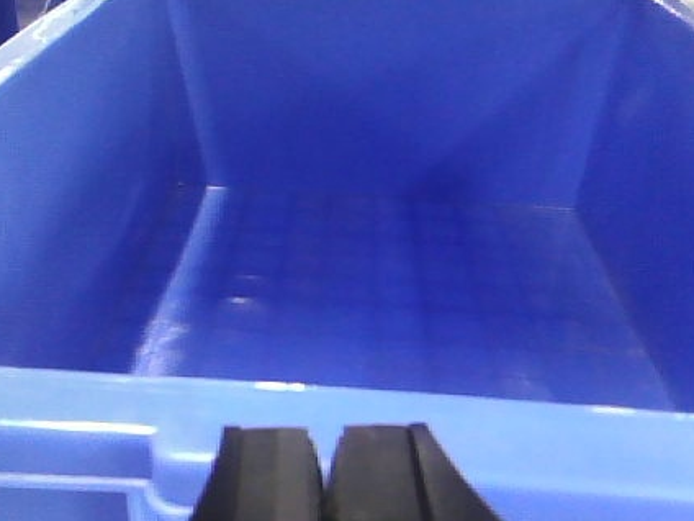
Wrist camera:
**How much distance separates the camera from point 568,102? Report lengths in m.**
~0.59 meters

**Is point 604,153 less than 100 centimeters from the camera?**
yes

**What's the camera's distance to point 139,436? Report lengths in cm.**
~16 centimeters

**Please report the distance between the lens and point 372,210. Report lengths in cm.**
~60 centimeters

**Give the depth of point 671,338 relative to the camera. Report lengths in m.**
~0.44 meters

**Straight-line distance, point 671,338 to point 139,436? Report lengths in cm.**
~35 centimeters

